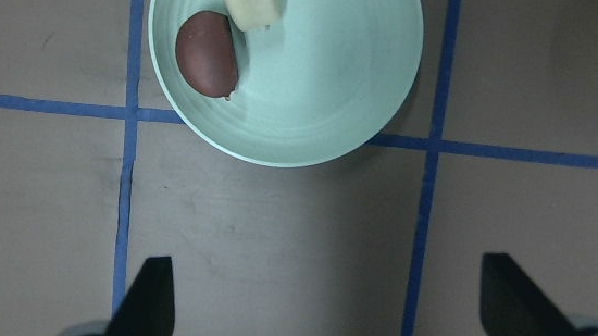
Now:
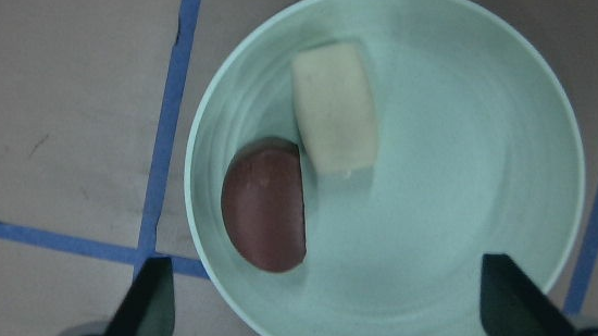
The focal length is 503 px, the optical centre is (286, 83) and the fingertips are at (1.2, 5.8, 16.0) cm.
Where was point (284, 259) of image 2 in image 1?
[222, 85]
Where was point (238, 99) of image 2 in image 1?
out of view
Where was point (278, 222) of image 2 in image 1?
[215, 60]
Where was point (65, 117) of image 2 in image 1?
[64, 18]
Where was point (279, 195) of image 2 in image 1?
[214, 41]
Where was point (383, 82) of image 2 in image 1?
out of view
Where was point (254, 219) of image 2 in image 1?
[197, 59]
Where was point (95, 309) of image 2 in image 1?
[101, 155]
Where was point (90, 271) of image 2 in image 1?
[95, 127]
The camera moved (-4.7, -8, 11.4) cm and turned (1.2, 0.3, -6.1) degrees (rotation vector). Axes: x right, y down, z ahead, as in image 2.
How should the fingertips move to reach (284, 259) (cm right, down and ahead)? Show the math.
Same point in image 1: (222, 85)
Lens distortion: small
Without the rotation = (222, 85) rotated by (-1.2, -0.3, 6.1) degrees = (219, 89)
Disparity in y = 89 - 259 = -170 px
Pixels from centre = 89 - 83 = 6 px
Depth = (focal length * move down - pixels from centre * move ahead) / disparity = (503 * (-8) - 6 * 11.4) / (-170) = (-4024 - 68.4) / (-170) = -4092.4 / (-170) = 24.1 cm
Right of the camera = (x - centre x) * depth / focal length = (284 - 286) * 24.1 / 503 = -0.1 cm
Down from the camera = (y - centre y) * depth / focal length = (259 - 83) * 24.1 / 503 = 8.4 cm
Offset = (right, down, depth) - fingertips = (-0.1, 8.4, 24.1) - (1.2, 5.8, 16.0) = (-1.3, 2.6, 8.1) cm
Would the fingertips close on that exact spot? no
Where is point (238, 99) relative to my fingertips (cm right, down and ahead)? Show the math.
Same point in image 1: out of view, so can't triangulate
Estimated depth: about 26.5 cm
Right of the camera = (x - centre x) * depth / focal length = (238 - 286) * 26.5 / 503 = -2.5 cm
Down from the camera = (y - centre y) * depth / focal length = (99 - 83) * 26.5 / 503 = 0.8 cm
Offset = (right, down, depth) - fingertips = (-2.5, 0.8, 26.5) - (1.2, 5.8, 16.0) = (-3.7, -5.0, 10.5) cm
Would the fingertips close on that exact spot? no
